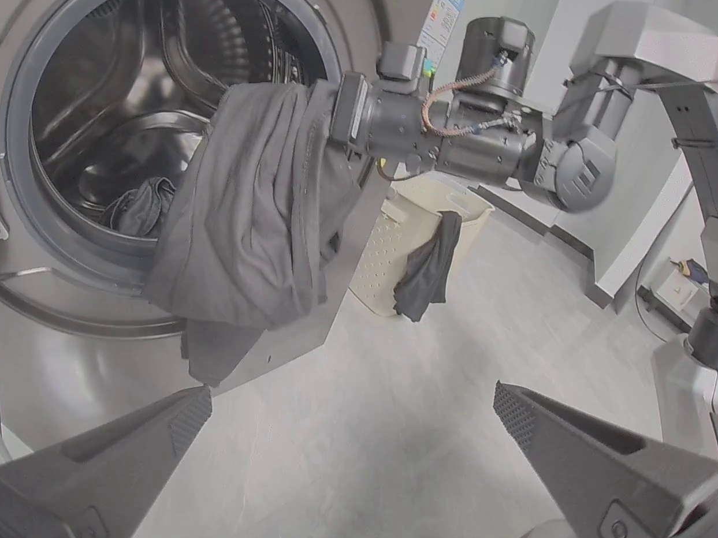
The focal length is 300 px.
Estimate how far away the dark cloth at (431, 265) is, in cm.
72.1
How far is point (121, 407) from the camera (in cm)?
32.9
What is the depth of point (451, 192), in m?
0.975
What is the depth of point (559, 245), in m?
2.128
